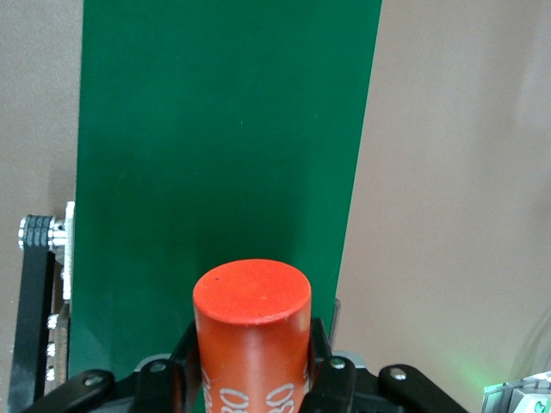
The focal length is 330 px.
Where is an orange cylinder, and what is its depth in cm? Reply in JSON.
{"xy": [251, 303], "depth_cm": 12.2}
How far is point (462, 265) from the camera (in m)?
0.369
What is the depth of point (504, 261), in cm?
39.8
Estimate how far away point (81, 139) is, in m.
0.147
